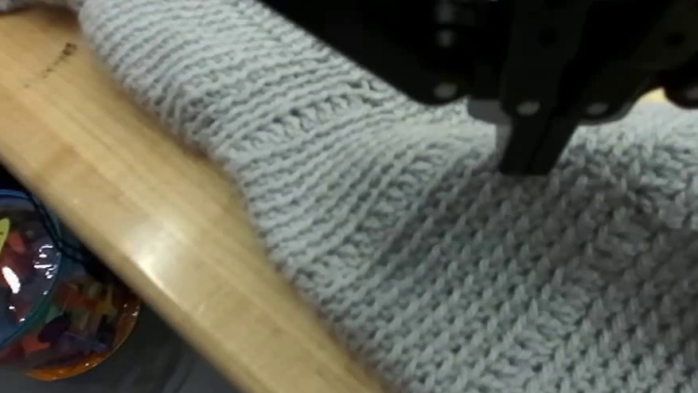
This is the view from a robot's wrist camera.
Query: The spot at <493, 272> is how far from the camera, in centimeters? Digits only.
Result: 14.7
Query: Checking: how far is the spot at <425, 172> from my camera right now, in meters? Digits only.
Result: 0.159
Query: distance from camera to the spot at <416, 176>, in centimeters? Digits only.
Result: 16.0
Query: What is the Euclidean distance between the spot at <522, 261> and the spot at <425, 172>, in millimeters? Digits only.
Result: 36
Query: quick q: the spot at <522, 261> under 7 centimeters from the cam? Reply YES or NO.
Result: NO
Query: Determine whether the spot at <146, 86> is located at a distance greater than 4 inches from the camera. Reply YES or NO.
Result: YES
